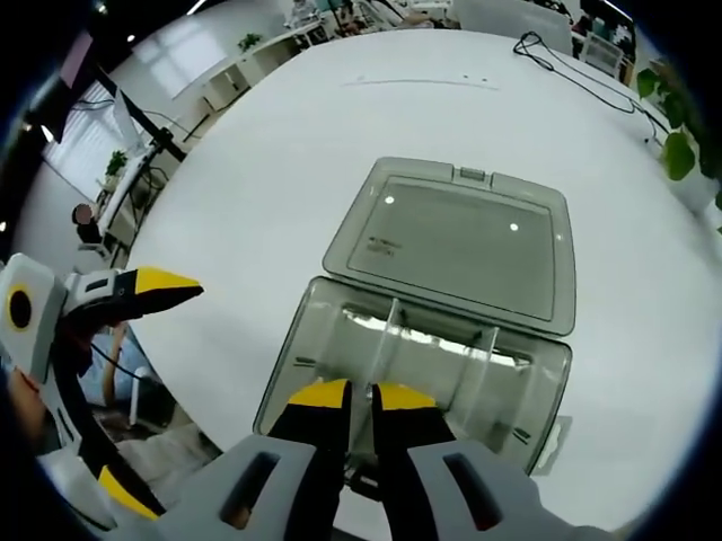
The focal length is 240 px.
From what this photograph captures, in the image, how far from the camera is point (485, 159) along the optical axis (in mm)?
196

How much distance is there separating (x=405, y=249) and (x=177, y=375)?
0.291 metres

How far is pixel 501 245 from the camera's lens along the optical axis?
14.2 cm

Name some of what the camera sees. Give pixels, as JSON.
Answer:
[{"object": "thin clear plastic divider", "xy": [380, 333]}]

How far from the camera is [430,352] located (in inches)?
5.88

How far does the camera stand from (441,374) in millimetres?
141

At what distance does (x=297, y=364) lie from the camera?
0.143 metres

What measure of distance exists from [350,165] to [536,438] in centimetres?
29.6

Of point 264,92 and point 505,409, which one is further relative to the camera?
point 264,92

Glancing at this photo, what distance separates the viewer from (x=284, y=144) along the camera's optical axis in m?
0.300

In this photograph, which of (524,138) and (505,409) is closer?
(505,409)

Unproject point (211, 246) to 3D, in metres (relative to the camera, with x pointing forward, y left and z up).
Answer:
(0.261, 0.193, 0.038)

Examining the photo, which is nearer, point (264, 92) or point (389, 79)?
point (389, 79)

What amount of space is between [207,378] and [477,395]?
0.246m

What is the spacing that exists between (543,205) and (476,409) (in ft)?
0.512

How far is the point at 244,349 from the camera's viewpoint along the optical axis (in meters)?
0.191

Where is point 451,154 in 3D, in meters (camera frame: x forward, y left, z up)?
(0.208, -0.091, 0.123)

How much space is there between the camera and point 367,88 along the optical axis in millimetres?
314
